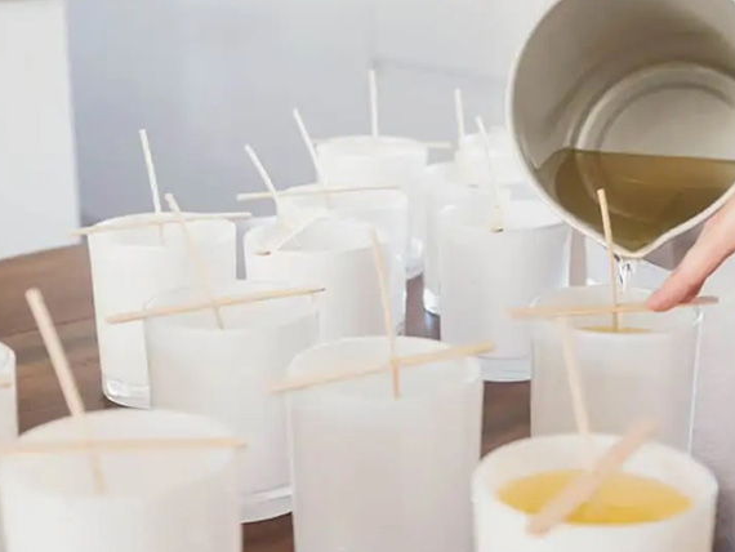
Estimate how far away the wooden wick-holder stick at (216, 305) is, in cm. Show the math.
Edges: (109, 316), (324, 289)
Real size ≈ 13.1 cm
Size in the image = √((324 - 109)² + (316 - 289)²) = 217 px
Focal length ≈ 1420 px
Distance = focal length · real size / size in the image = 1420 · 13.1 / 217 = 85.7 cm
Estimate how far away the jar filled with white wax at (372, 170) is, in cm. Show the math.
Edges: (409, 137), (409, 275)
Real size ≈ 13.3 cm
Size in the image = 275 - 137 = 138 px
Distance = focal length · real size / size in the image = 1420 · 13.3 / 138 = 136.9 cm
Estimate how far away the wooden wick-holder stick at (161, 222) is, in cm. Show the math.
Edges: (72, 233), (251, 215)
Real size ≈ 13.0 cm
Size in the image = √((251 - 72)² + (233 - 215)²) = 180 px
Distance = focal length · real size / size in the image = 1420 · 13.0 / 180 = 102.6 cm
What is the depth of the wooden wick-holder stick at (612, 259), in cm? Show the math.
Edges: (603, 188), (618, 331)
Real size ≈ 9.2 cm
Size in the image = √((618 - 603)² + (331 - 188)²) = 144 px
Distance = focal length · real size / size in the image = 1420 · 9.2 / 144 = 90.7 cm
